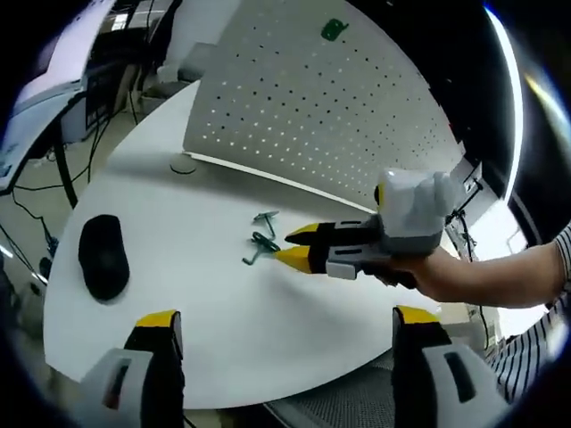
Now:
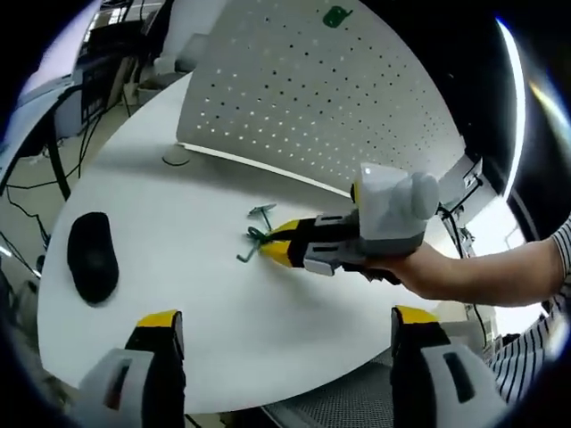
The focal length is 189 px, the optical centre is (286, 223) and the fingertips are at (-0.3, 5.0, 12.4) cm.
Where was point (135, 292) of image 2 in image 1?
[144, 293]
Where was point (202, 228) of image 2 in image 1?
[209, 233]
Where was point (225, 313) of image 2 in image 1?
[231, 314]
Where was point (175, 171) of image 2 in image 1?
[182, 179]
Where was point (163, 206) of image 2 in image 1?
[172, 212]
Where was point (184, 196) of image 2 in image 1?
[192, 203]
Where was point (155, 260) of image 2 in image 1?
[164, 263]
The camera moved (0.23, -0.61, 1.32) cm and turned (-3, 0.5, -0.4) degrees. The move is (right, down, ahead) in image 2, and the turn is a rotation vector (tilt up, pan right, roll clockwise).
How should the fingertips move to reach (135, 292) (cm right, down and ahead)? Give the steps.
Match in image 1: (144, 293)
Lens distortion: too large to triangulate
Estimated depth: about 13.6 cm
Right of the camera: about -15.4 cm
Down from the camera: about 7.1 cm
Offset = (right, down, depth) - fingertips = (-15.4, 7.1, 13.6) - (-0.3, 5.0, 12.4) = (-15.1, 2.1, 1.2) cm
Between the fingers? no
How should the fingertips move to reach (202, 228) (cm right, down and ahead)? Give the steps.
Match in image 1: (209, 233)
Lens distortion: small
Without the rotation = (209, 233) rotated by (3, -0.5, 0.4) degrees = (207, 223)
Parallax in x = 207 - 202 = 5 px, too small to triangulate
Estimated depth: about 22.3 cm
Right of the camera: about -10.7 cm
Down from the camera: about 0.7 cm
Offset = (right, down, depth) - fingertips = (-10.7, 0.7, 22.3) - (-0.3, 5.0, 12.4) = (-10.4, -4.3, 9.9) cm
Between the fingers? no
